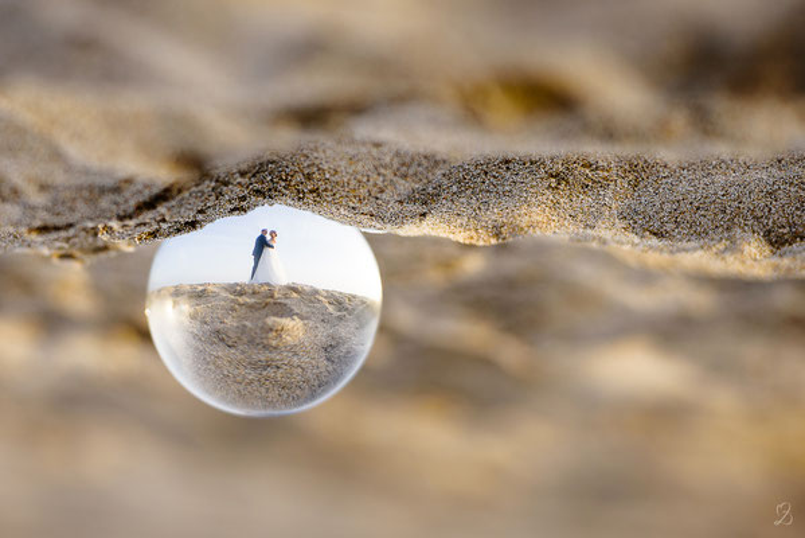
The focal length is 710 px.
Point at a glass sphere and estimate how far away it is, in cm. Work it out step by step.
Pixel: (264, 308)
Endpoints: (148, 324), (379, 292)
Span in the image = √((379 − 148)² + (324 − 292)²) = 233 px
Actual span ≈ 7.4 cm
Distance from the camera = focal length × actual span / span in the image = 710 × 7.4 / 233 = 22.5 cm
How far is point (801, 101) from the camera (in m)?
0.160
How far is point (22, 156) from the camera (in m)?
0.200
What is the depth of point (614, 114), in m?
0.169
